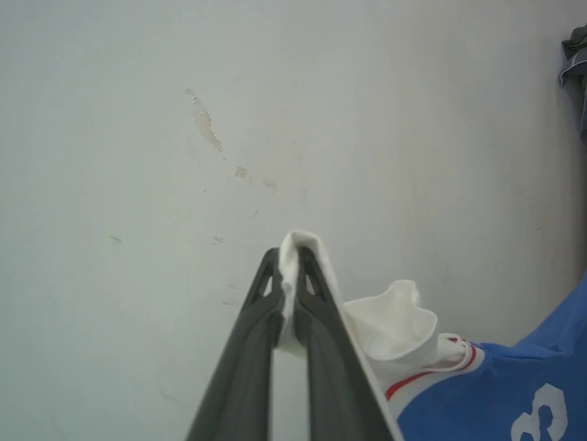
Weighing the pale wall located at (92, 153) against the spot at (436, 259) for camera distance, the nearer is the pale wall located at (92, 153).
The nearer to the camera, of the spot at (543, 209) and the spot at (326, 127), is the spot at (326, 127).
In camera coordinates, the spot at (65, 276) has a depth of 37cm.
Checking the spot at (411, 212) against the spot at (173, 91), the farther from the camera turns out to be the spot at (411, 212).
